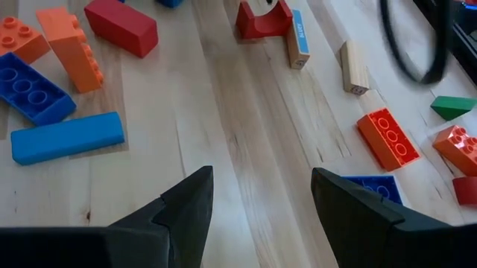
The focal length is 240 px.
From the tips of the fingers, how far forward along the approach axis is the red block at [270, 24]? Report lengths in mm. Approx. 236 millimeters.
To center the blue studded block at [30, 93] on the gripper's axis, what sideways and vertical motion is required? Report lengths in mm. The alignment correction needed for the blue studded block at [30, 93] in the gripper's own frame is 180 millimeters to the left and 20 millimeters up.
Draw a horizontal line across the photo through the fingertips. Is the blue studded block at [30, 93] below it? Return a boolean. False.
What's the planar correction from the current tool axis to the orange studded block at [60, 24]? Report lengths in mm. It's 144 millimeters to the left and 70 millimeters up.
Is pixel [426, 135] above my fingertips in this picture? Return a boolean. True.
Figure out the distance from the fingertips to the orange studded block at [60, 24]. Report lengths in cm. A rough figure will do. 19 centimeters in a straight line.
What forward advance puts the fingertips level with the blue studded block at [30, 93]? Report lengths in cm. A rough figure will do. Looks like 9 centimeters.
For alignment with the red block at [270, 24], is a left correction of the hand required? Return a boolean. False
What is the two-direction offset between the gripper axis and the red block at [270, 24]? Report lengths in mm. To center the red block at [270, 24] on the tool axis, the gripper moves 24 millimeters to the right and 80 millimeters up.
